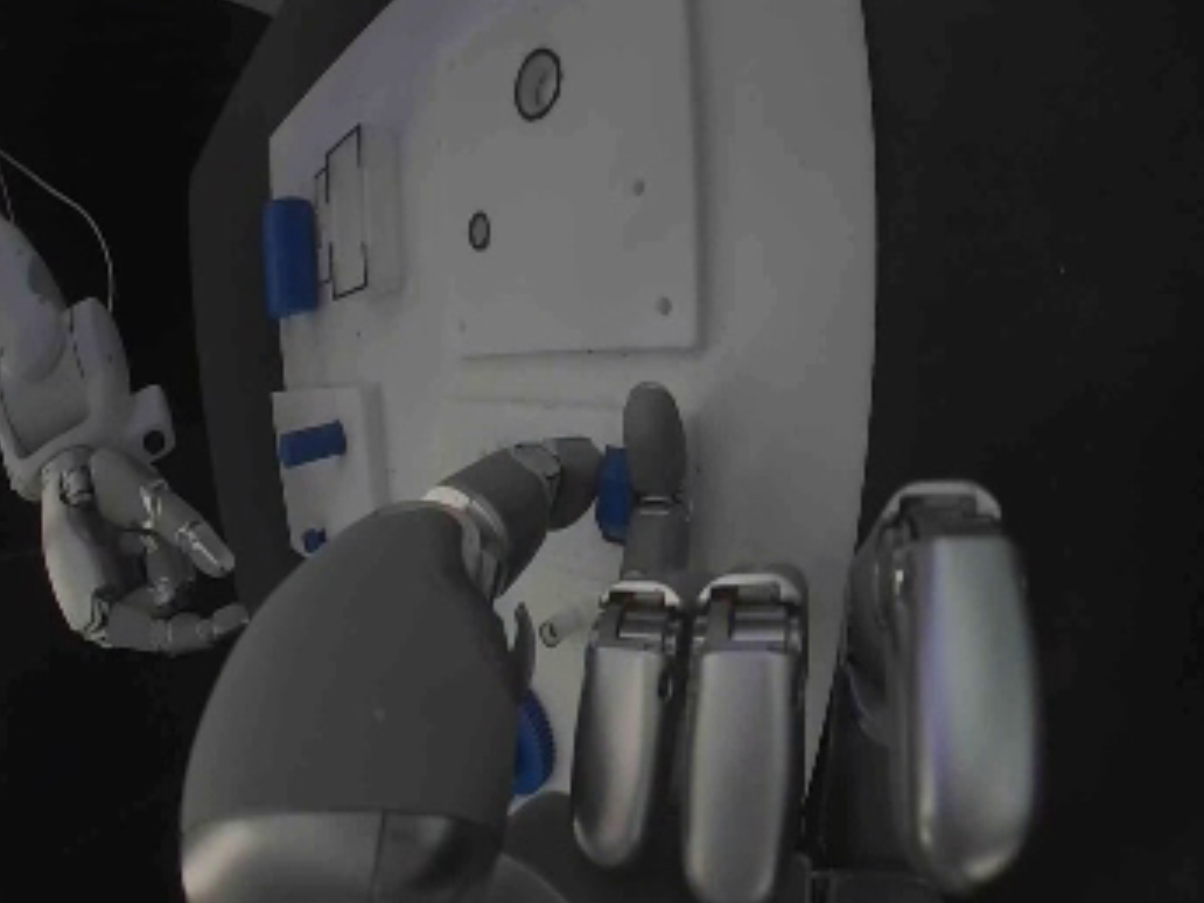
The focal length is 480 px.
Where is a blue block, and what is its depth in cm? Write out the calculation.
Pixel: (288, 225)
Edge pixels: (290, 197), (290, 316)
Size in the image = 316 - 197 = 119 px
Actual size ≈ 6.0 cm
Distance from the camera = focal length * actual size / size in the image = 480 * 6.0 / 119 = 24.2 cm
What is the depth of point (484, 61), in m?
0.151
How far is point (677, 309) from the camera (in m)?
0.132
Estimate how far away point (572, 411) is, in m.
0.162
